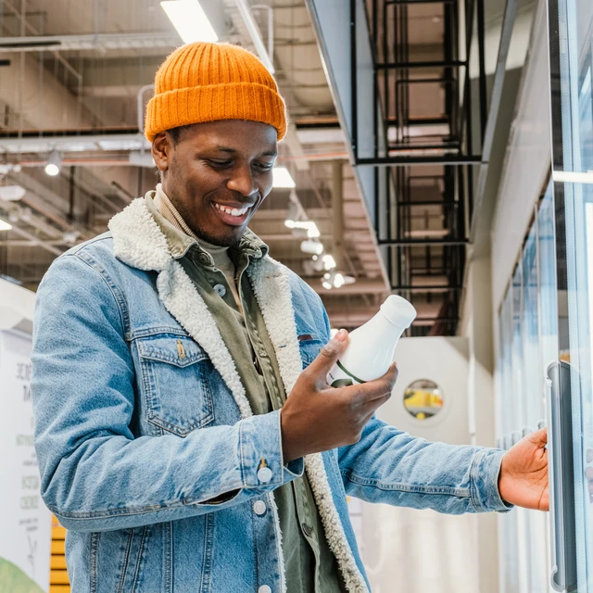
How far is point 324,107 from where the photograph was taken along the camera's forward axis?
8367mm

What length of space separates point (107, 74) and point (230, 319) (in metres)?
7.66

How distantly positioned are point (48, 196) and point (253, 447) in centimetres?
1144

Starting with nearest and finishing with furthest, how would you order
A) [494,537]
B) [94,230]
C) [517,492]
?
[517,492] < [494,537] < [94,230]

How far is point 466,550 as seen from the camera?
717cm

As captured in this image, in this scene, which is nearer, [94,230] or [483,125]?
[483,125]

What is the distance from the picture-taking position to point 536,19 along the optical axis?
11.0ft

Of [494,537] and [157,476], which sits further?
[494,537]

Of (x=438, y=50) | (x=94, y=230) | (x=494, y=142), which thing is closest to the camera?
(x=494, y=142)

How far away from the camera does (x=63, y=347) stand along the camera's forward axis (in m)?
1.21

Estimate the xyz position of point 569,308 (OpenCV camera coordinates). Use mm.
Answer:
(383, 16, 1232)

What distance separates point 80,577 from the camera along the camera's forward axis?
1.28 meters

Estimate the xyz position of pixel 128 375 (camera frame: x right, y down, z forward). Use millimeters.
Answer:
(-244, 115, 1271)

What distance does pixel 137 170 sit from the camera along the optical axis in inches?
459

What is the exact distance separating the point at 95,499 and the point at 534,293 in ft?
9.71

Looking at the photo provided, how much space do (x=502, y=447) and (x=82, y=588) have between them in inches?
208

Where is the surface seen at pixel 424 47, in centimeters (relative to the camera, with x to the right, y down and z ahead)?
(133, -258, 909)

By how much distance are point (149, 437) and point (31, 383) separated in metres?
0.19

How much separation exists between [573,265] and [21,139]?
25.8 feet

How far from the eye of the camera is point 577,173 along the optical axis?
4.34 feet

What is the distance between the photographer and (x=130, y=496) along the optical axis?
1.14 meters

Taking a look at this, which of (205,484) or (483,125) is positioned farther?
(483,125)

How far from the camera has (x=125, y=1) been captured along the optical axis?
6.93 metres
